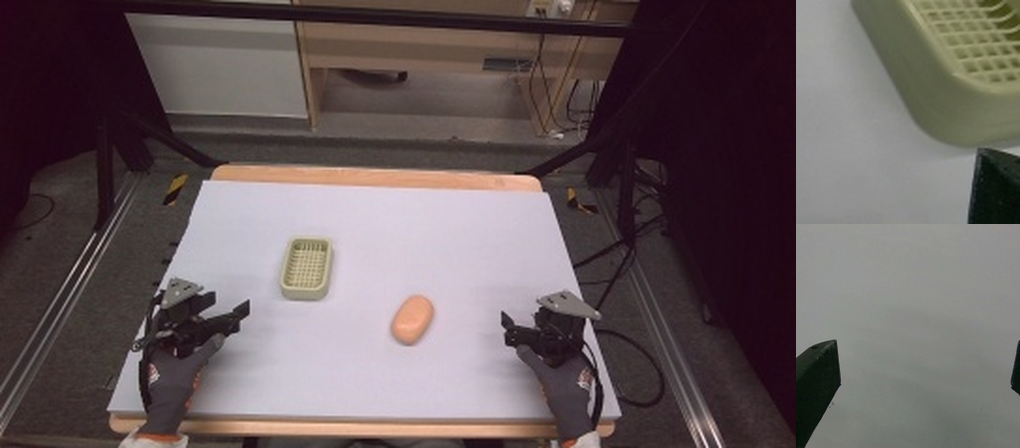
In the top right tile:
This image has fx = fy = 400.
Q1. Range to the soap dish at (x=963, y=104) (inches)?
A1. Around 7 inches.

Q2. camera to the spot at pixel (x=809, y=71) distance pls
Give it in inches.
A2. Around 8 inches.

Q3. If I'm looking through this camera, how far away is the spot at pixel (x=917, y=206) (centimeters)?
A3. Around 16 centimeters.

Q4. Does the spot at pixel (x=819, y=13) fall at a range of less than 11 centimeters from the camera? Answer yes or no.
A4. No.

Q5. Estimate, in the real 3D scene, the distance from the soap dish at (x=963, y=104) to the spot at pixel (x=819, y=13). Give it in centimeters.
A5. Around 10 centimeters.

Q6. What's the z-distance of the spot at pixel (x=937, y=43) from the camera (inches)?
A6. Around 7 inches.

